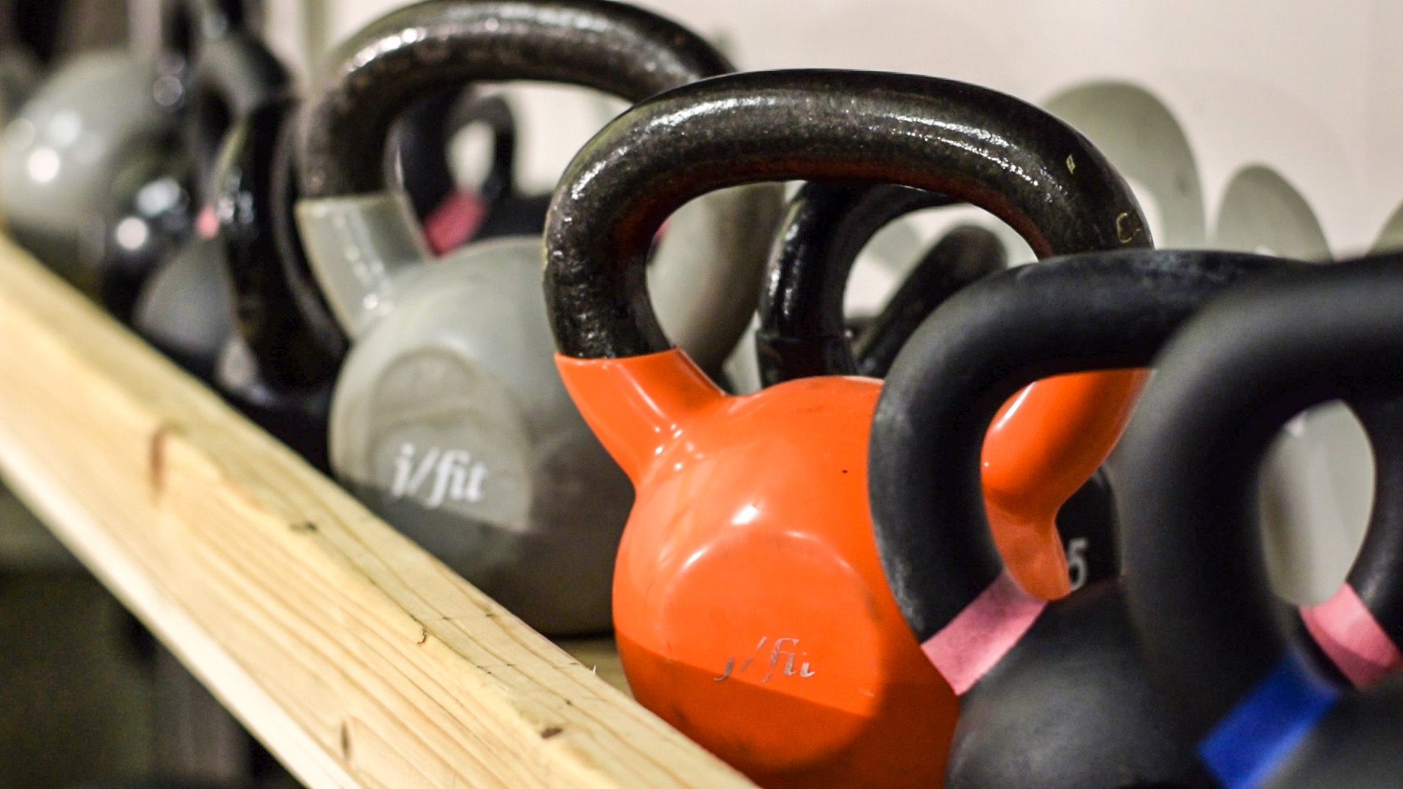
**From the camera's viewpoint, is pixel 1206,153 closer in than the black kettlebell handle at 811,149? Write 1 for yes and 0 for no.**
0

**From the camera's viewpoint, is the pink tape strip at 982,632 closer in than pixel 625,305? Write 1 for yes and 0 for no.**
1

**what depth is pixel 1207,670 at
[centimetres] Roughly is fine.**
approximately 52 cm

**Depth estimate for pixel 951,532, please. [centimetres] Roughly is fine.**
approximately 59 cm

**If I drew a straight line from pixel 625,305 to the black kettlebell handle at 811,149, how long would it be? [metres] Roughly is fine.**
approximately 0.10 m

